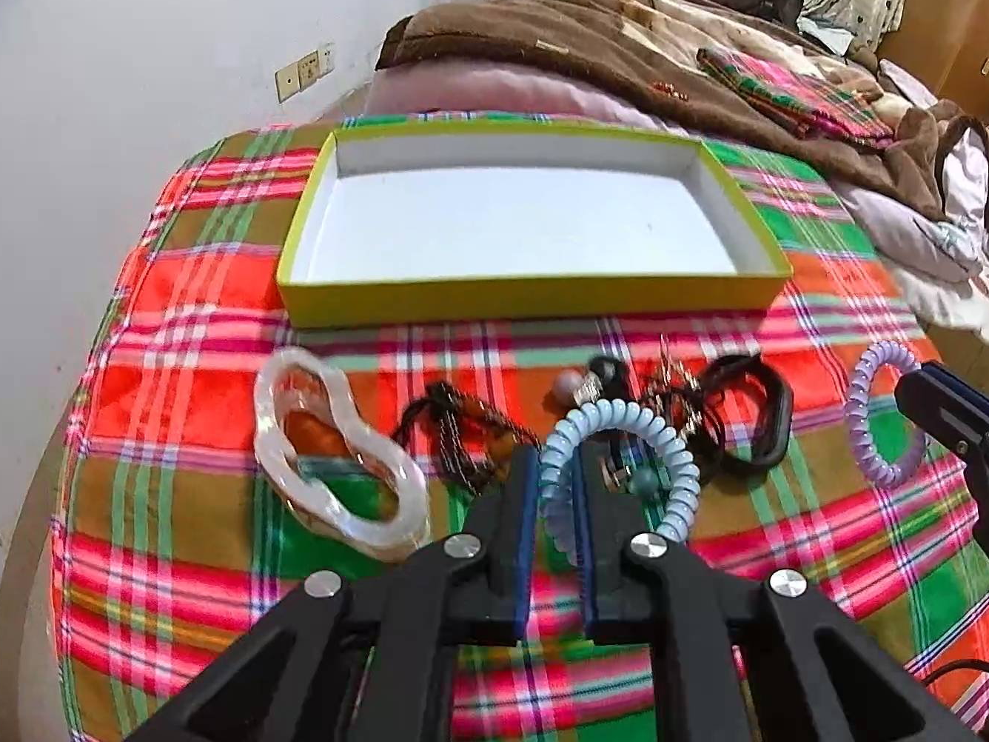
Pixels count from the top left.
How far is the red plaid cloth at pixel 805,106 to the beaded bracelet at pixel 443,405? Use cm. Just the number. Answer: 69.4
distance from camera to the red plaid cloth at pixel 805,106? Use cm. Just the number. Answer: 55.8
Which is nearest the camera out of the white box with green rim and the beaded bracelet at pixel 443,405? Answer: beaded bracelet
